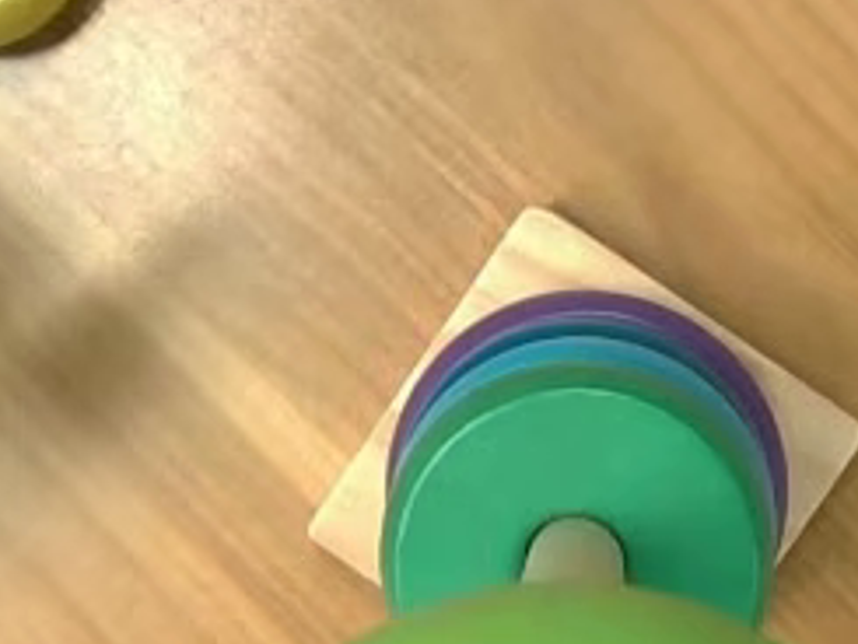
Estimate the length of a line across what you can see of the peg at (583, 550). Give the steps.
Real span ≈ 1.4 cm
Edges: (532, 548), (622, 552)
Span in pixels = √((622 − 532)² + (552 − 548)²) = 90 px
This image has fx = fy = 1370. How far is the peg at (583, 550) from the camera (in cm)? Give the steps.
Distance from the camera = focal length × real span ÷ span in pixels = 1370 × 1.4 ÷ 90 = 21.3 cm
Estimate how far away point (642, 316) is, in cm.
25.9
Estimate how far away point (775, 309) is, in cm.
29.5
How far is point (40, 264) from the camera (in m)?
0.298
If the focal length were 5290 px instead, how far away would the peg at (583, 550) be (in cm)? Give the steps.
Distance from the camera = focal length × real span ÷ span in pixels = 5290 × 1.4 ÷ 90 = 82.3 cm
